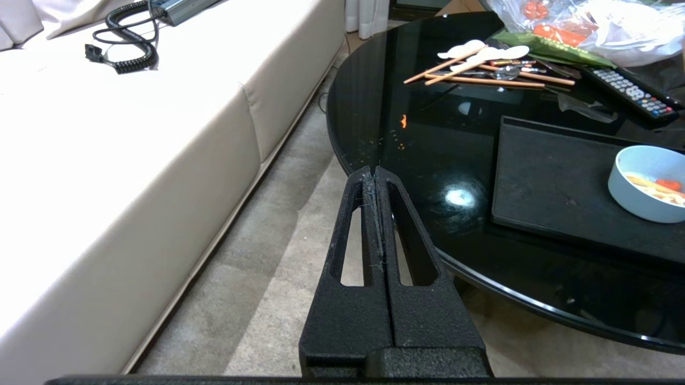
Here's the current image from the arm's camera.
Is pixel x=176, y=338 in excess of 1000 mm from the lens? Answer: No.
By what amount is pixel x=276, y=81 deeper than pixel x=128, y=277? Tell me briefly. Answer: Around 407 mm, I think.
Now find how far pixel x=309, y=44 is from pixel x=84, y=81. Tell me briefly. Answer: ~670 mm
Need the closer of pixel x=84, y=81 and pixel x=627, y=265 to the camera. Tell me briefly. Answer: Pixel x=627, y=265, it seems.
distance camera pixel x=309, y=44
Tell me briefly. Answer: Looks like 1195 mm.
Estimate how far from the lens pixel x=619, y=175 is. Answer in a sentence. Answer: It's about 470 mm away.
